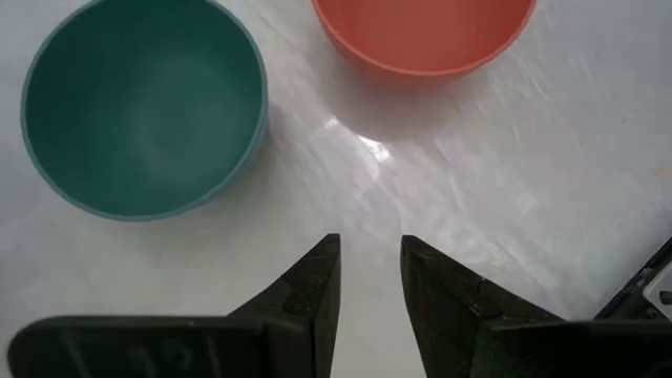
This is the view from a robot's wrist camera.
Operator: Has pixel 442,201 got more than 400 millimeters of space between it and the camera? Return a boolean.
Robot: False
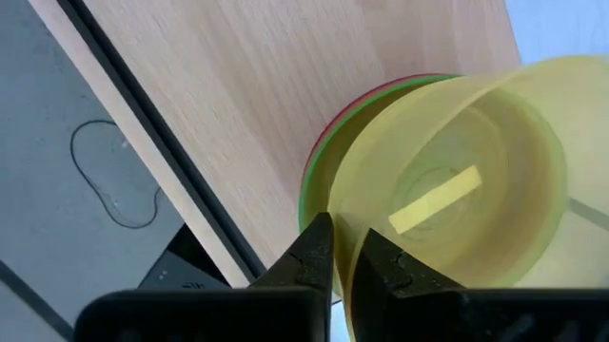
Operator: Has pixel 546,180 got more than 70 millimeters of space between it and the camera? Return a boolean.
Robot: True
